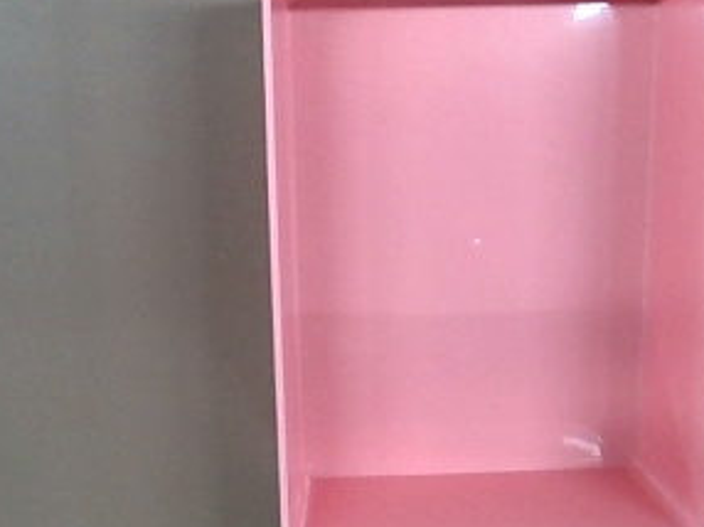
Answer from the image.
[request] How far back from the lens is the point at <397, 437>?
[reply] 612 millimeters
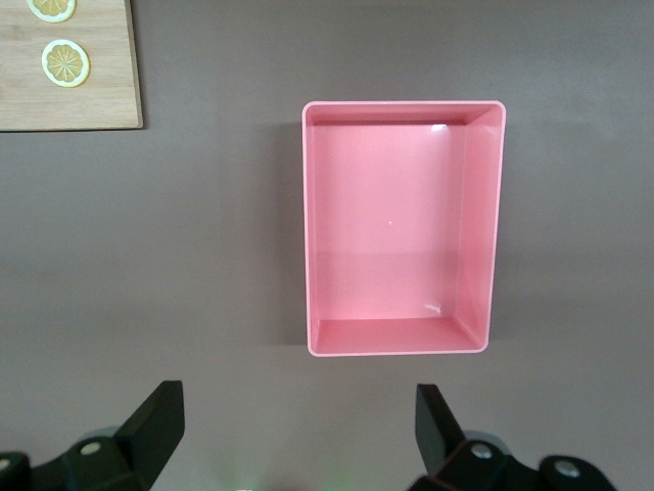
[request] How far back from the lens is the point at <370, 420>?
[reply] 655 millimeters
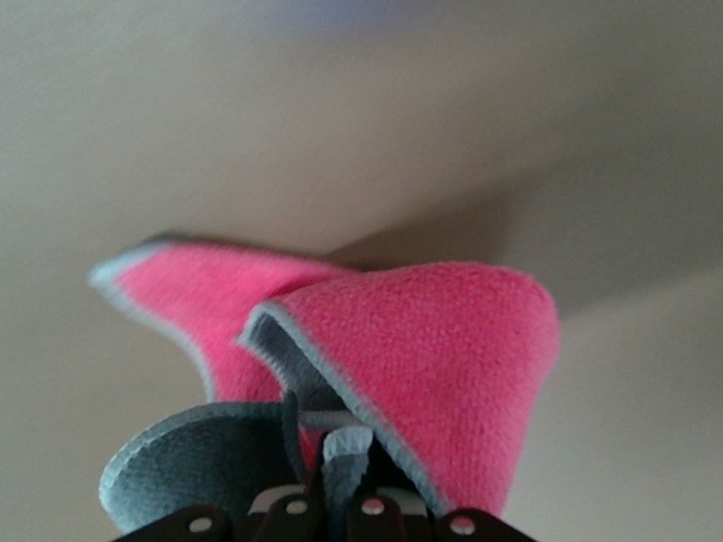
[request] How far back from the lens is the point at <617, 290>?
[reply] 212 millimeters
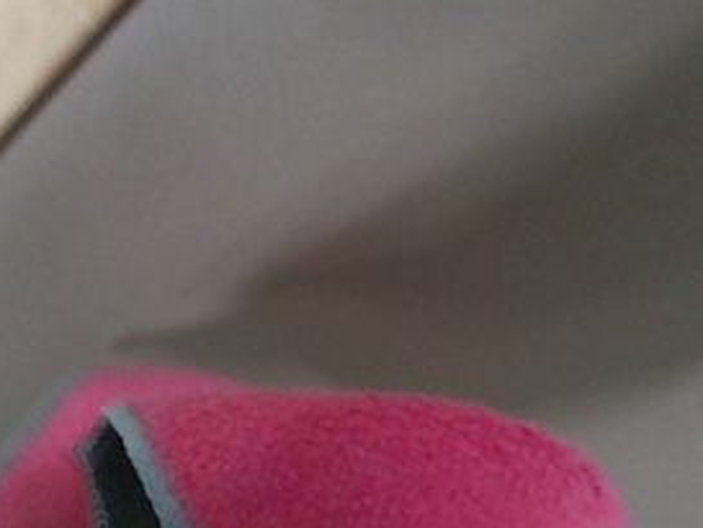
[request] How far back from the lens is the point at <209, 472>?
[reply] 156 millimeters
